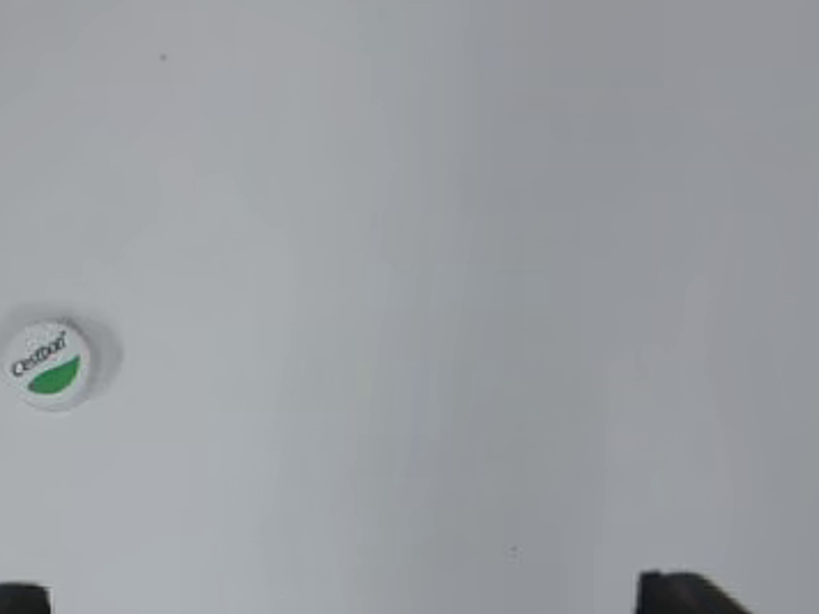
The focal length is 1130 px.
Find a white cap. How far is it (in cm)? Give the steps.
Position in the image: (47, 357)
Endpoints: (3, 364), (93, 364)
Apparent size = 93 - 3 = 90 px
Physical size ≈ 3.0 cm
Distance = focal length * physical size / apparent size = 1130 * 3.0 / 90 = 37.7 cm
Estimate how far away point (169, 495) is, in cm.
40.0
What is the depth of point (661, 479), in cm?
41.2
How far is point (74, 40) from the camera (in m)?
0.419
